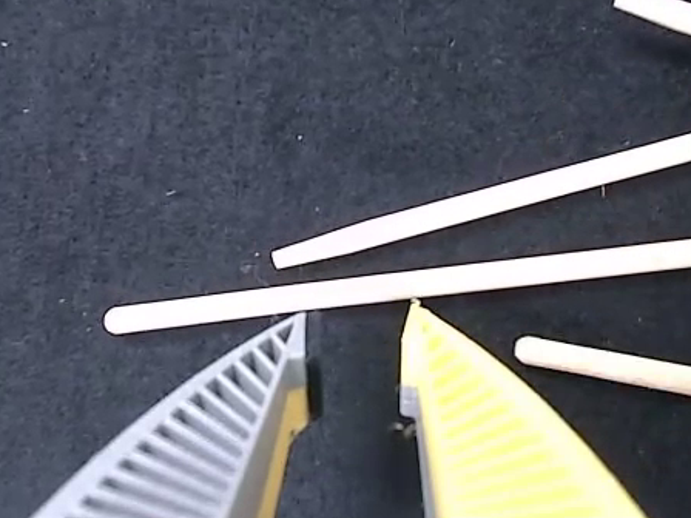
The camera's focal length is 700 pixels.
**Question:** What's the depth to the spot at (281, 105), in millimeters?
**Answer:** 159mm or so.

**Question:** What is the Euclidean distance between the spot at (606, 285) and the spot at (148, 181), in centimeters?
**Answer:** About 10.2cm, straight-line.

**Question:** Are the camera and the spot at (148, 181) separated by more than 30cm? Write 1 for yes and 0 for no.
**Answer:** 0

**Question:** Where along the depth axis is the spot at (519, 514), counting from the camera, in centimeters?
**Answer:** Roughly 7.8cm from the viewpoint.

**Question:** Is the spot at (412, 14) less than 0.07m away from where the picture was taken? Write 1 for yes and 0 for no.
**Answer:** 0

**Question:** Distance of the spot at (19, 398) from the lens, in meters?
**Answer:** Maybe 0.154m.

